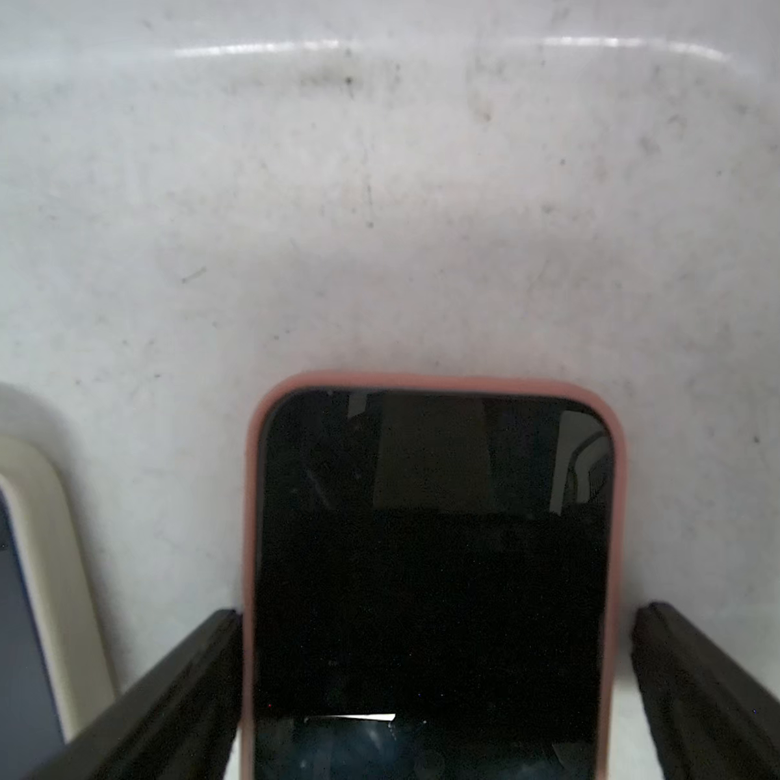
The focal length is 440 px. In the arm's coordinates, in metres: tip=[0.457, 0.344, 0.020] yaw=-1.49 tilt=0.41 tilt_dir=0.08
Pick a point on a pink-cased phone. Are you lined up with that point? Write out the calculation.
Pink-cased phone: pixel (439, 383)
Where the gripper would land: (441, 632)
Error right in the image: about -0.001 m
Error up in the image: about 0.051 m
Image right, in the arm's axes = (cos(yaw), sin(yaw)) = (cos(-1.49), sin(-1.49)) = (0.081, -0.997)
Image up, in the arm's axes = (-sin(yaw), cos(yaw)) = (0.997, 0.081)
Move = error right * image right + error up * image up = -0.001 * (0.081, -0.997) + 0.051 * (0.997, 0.081) = (0.051, 0.005) m
Target = tip + move = (0.457, 0.344) + (0.051, 0.005) = (0.508, 0.349) m
Length of the move = sqrt(0.051^2 + 0.005^2) = 0.051 m
Lined up (within 0.02 m)? 0.051 >= 0.02, so no
